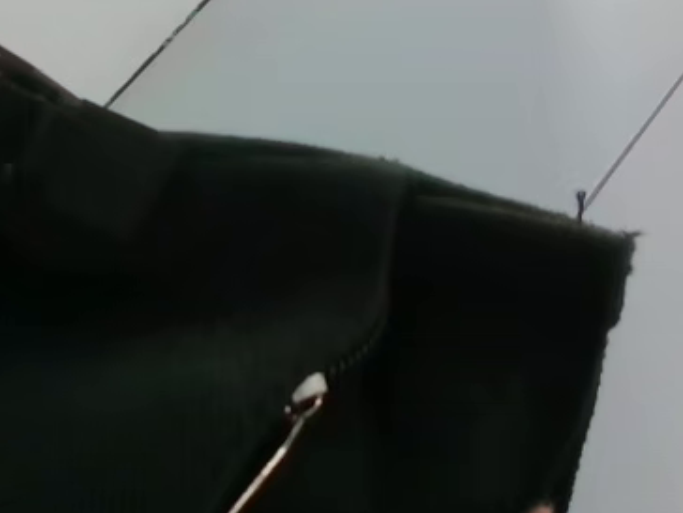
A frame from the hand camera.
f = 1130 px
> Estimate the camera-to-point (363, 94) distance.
82.0 cm
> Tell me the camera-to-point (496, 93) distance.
78.1 cm
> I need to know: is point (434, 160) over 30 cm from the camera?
Yes
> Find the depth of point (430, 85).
80.4 cm
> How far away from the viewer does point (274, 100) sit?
84.7 cm
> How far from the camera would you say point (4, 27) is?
82.6 cm
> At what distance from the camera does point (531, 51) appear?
79.2 cm
